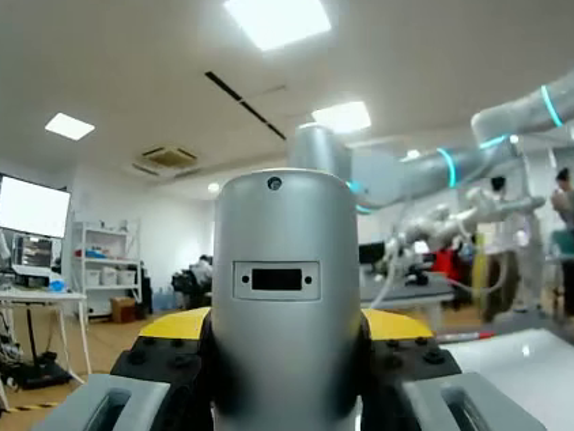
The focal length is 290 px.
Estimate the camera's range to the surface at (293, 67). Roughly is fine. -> 236 centimeters
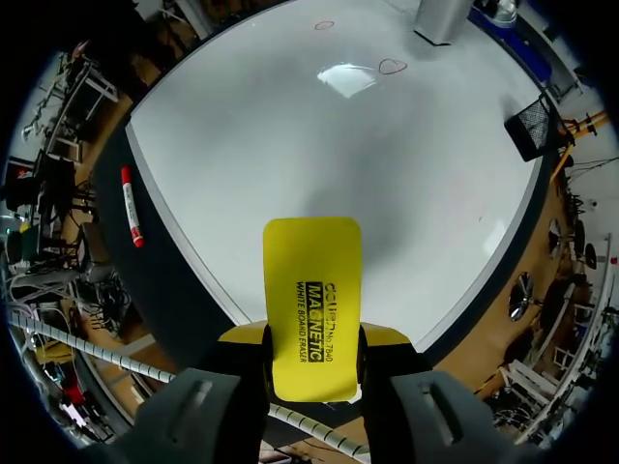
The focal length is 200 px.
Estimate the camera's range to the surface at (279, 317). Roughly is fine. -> 9 centimeters
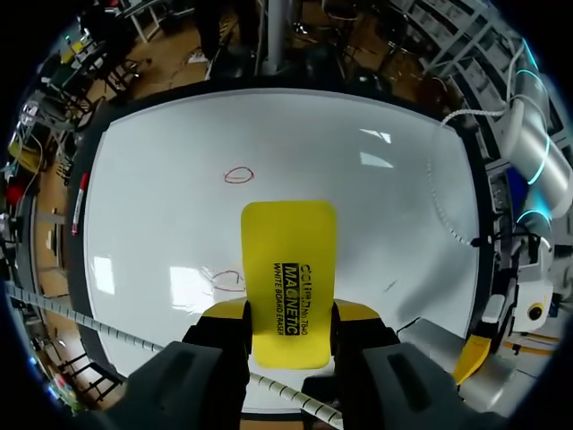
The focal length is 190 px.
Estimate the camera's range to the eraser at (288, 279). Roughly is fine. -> 9 centimeters
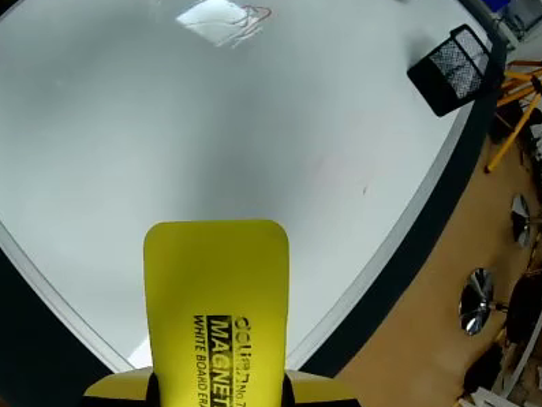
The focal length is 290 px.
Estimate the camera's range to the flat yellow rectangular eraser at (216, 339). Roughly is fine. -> 8 centimeters
